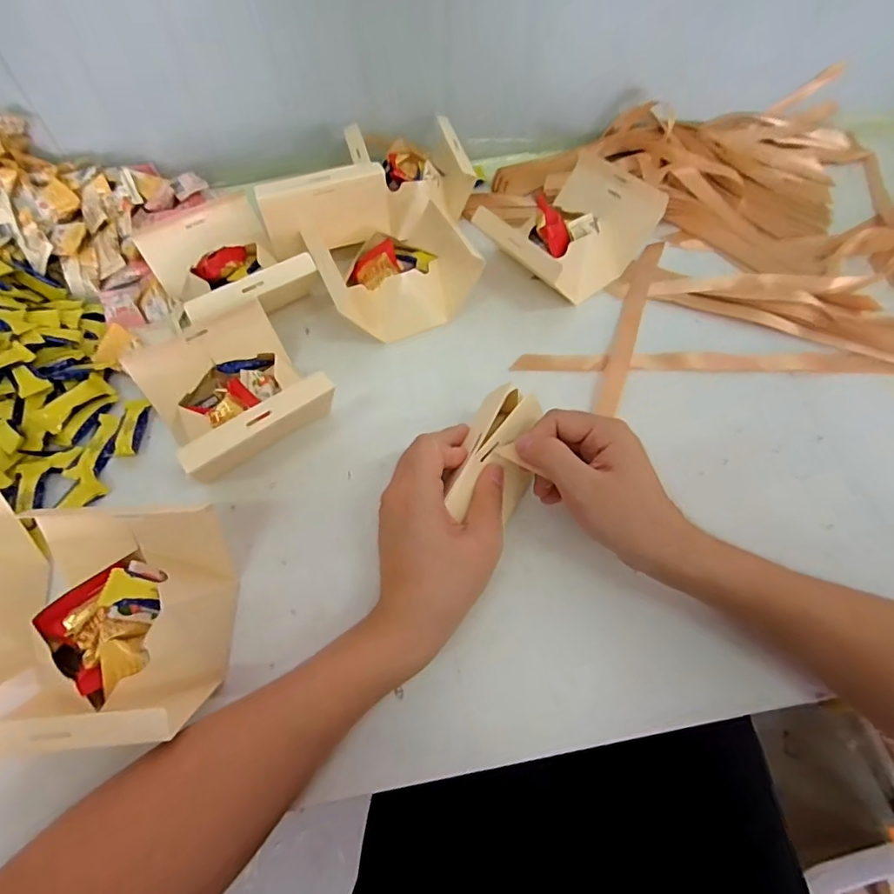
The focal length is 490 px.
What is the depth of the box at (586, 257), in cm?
54.6
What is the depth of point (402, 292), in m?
0.486
